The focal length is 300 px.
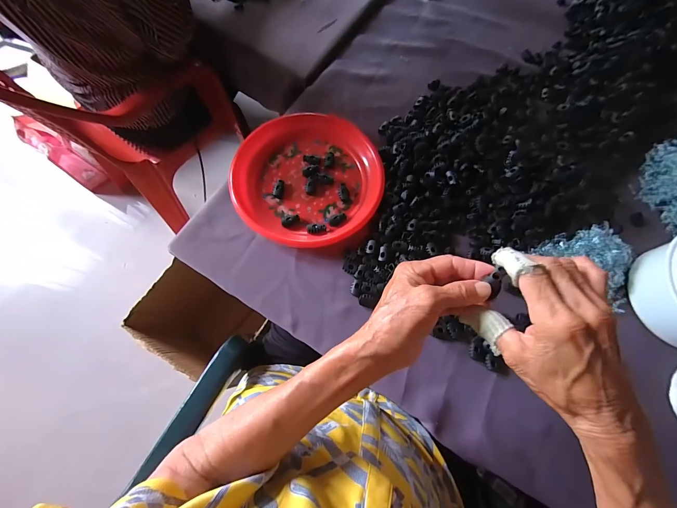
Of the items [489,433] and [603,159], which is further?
[603,159]

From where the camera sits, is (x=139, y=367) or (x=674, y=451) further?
(x=139, y=367)

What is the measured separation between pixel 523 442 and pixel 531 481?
0.129 ft

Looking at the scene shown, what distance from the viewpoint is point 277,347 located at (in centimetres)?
46.0

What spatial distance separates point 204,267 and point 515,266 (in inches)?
15.14

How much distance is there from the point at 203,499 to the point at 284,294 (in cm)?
24.3

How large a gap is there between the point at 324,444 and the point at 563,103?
0.659 meters

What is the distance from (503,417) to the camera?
38.5 centimetres

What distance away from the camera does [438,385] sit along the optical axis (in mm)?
391

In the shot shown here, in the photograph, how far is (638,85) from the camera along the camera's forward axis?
517 millimetres

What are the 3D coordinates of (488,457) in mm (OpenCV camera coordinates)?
(181, 246, 361)

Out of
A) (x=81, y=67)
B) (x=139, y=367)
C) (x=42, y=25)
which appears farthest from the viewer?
(x=139, y=367)

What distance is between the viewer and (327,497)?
0.275m

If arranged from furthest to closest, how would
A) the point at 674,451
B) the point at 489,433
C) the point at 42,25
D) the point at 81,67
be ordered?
the point at 81,67, the point at 42,25, the point at 674,451, the point at 489,433

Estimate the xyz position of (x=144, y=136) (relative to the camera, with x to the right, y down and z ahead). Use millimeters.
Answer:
(-483, -293, 744)

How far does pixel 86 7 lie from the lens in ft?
1.422

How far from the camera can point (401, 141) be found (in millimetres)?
478

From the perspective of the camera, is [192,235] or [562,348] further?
[192,235]

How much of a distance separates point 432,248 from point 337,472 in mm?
299

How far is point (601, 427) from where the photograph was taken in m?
0.197

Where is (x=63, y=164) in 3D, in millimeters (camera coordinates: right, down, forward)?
(-919, -298, 1002)

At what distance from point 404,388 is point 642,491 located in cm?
22.6

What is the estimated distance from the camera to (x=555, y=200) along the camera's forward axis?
0.437 m
